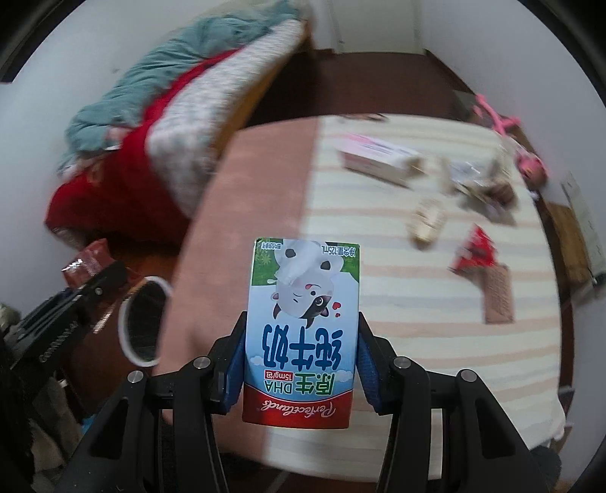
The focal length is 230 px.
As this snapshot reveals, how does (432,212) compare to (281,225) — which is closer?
(432,212)

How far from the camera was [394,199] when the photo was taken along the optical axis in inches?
11.37

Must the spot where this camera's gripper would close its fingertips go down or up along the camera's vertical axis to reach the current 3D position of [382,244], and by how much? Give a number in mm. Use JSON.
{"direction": "up", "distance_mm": 53}

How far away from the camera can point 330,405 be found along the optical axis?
0.085 metres

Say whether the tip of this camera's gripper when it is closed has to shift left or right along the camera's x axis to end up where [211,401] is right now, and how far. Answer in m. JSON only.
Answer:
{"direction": "left", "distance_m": 0.029}

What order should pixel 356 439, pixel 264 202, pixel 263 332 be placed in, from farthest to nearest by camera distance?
1. pixel 264 202
2. pixel 356 439
3. pixel 263 332

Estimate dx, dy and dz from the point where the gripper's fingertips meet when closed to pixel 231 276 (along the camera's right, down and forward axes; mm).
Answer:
(-92, -12, 168)

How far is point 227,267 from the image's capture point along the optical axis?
0.305 m

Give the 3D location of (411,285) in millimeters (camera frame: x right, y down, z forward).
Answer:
(123, 30, 238)

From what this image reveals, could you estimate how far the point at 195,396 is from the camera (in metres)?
0.056

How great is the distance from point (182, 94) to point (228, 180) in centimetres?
67.6

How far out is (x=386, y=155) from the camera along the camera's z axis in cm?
28.1

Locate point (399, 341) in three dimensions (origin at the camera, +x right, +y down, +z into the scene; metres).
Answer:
(0.101, 0.087, 0.217)

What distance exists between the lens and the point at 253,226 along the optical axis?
0.324 metres

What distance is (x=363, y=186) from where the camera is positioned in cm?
30.9

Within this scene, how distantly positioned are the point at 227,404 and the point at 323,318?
5.2 cm

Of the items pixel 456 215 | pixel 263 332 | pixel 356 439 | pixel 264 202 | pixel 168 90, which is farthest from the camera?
pixel 168 90

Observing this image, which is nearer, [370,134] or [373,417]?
[373,417]

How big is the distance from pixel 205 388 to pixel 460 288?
26.4cm

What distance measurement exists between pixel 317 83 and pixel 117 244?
1.732 m

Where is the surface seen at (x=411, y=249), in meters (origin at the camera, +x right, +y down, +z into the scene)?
(0.130, -0.010, 0.255)

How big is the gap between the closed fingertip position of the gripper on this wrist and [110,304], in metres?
0.151

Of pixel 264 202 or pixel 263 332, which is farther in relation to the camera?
pixel 264 202

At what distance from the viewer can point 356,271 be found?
0.334ft

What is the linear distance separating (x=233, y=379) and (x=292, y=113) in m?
1.423

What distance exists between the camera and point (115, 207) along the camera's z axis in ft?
2.183

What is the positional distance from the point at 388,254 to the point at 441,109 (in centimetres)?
135.6
